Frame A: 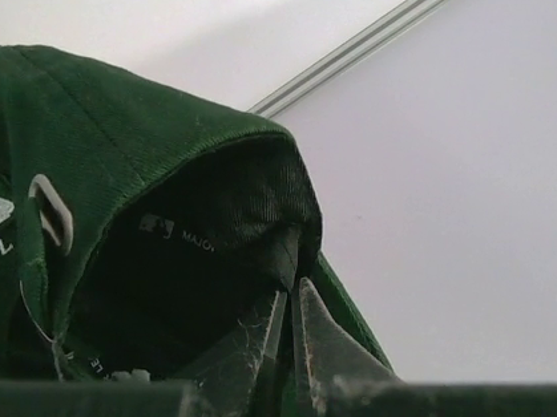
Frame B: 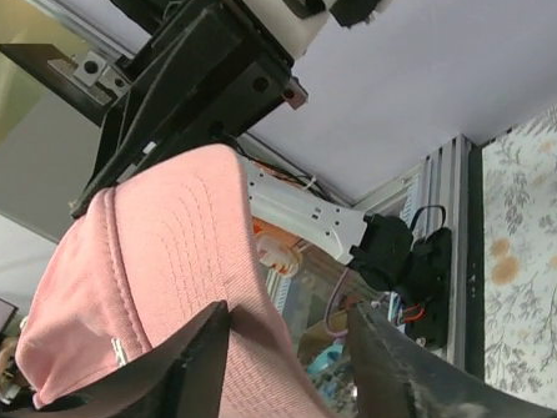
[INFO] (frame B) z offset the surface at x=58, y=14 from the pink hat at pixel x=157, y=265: 687 millimetres
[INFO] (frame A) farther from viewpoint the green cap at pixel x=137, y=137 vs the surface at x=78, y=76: the surface at x=78, y=76
